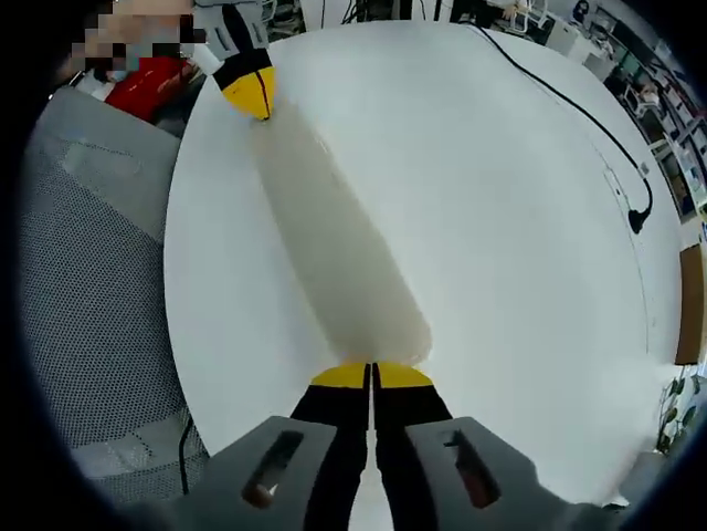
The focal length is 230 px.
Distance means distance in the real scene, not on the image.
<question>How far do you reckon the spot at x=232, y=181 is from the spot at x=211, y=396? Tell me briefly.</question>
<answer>Looks like 20.3 cm.</answer>
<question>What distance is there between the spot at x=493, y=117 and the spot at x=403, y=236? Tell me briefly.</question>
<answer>Straight line: 19.0 cm.</answer>
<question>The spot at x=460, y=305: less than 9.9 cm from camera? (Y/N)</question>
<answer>N</answer>
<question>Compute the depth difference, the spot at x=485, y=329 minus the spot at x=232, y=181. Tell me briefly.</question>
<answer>Estimated -4.1 cm.</answer>
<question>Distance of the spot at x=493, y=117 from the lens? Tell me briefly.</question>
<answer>Depth: 20.3 cm.</answer>
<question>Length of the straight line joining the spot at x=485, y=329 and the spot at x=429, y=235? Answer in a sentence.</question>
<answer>The distance is about 8.4 cm.</answer>
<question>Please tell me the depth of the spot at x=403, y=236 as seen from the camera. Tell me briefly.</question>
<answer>17.2 cm from the camera.</answer>
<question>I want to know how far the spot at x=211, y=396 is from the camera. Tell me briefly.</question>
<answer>14.6 cm.</answer>
